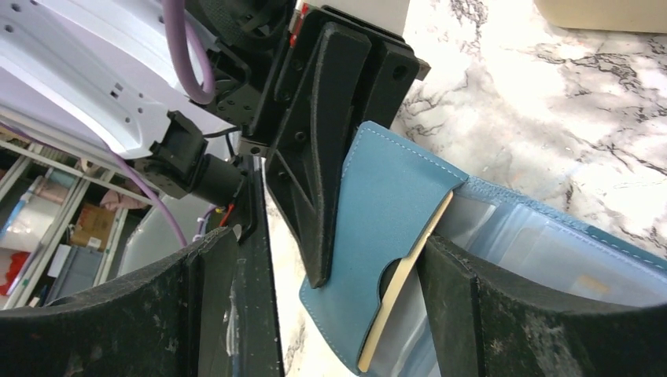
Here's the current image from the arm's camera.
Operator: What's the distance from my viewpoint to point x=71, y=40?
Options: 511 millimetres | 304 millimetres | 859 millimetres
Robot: 304 millimetres
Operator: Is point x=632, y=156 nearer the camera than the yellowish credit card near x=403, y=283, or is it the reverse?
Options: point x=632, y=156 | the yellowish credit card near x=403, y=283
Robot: the yellowish credit card near x=403, y=283
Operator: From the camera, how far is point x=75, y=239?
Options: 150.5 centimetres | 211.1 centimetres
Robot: 211.1 centimetres
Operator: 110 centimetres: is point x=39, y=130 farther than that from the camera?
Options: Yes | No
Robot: No
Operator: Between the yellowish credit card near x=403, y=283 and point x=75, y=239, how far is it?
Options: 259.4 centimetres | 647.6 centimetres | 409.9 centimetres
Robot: 259.4 centimetres
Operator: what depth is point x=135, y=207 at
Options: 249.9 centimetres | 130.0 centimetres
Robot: 249.9 centimetres
